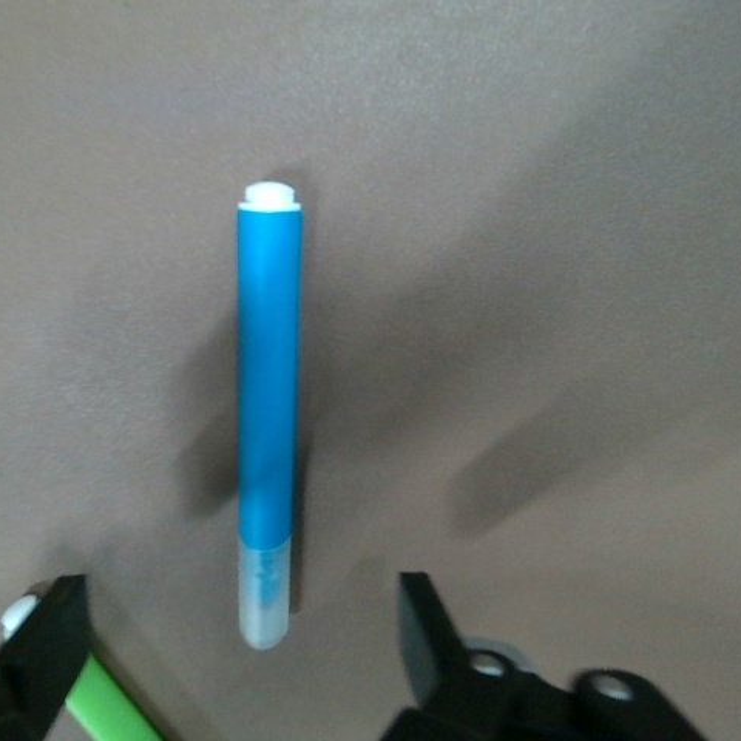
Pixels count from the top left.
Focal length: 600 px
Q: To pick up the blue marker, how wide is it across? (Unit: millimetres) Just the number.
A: 15
